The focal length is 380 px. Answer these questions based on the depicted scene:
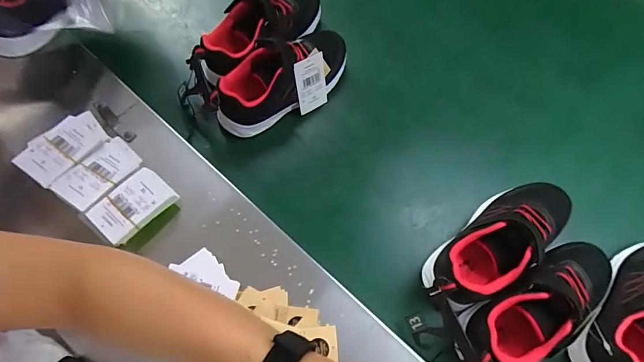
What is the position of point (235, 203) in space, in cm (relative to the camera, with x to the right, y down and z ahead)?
(-10.6, 2.7, 46.4)

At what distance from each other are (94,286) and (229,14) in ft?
1.310

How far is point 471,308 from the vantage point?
442 millimetres

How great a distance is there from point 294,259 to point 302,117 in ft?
0.681

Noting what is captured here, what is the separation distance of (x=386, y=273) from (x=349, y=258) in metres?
0.052

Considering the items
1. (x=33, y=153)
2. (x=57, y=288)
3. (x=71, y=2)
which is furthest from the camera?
(x=71, y=2)

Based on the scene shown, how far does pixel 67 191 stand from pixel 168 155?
11.7cm

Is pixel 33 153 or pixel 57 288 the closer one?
pixel 57 288

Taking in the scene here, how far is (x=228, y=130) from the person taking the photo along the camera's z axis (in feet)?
1.691

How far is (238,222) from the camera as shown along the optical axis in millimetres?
454

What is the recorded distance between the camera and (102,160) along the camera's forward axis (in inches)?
17.31

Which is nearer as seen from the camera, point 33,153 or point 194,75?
point 33,153

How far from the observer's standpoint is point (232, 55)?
50.4cm

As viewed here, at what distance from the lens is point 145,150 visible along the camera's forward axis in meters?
0.488

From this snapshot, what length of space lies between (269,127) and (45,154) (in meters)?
0.263

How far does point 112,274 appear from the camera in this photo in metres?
0.269

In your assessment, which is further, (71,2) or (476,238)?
(71,2)

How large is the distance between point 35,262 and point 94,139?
0.762 feet

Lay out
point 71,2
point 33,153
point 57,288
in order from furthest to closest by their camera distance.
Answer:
point 71,2 → point 33,153 → point 57,288

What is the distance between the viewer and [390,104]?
0.547 meters

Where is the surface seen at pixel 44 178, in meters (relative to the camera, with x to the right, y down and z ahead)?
(-0.309, -0.003, 0.419)

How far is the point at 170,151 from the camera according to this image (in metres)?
0.486

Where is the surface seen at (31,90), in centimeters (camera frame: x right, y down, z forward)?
(-41.8, -13.1, 54.2)
